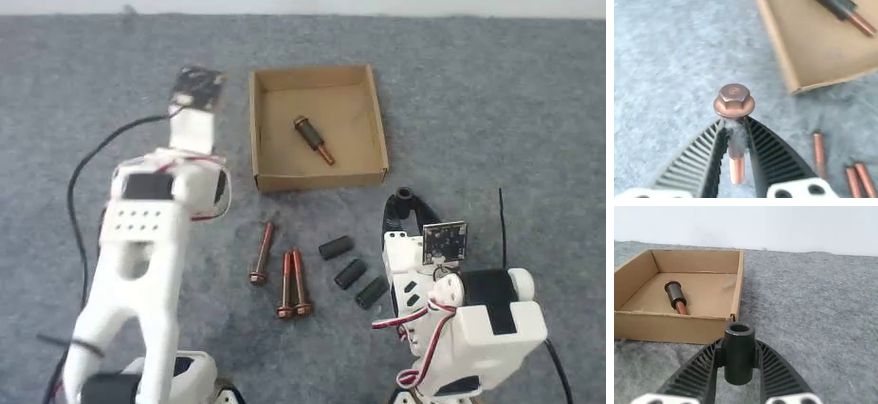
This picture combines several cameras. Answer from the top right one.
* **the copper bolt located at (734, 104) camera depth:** 11 centimetres
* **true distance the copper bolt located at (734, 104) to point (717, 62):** 13 centimetres
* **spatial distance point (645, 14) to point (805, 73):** 19 centimetres
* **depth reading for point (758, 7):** 23 centimetres
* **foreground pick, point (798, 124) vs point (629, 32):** point (798, 124)
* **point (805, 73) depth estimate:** 22 centimetres
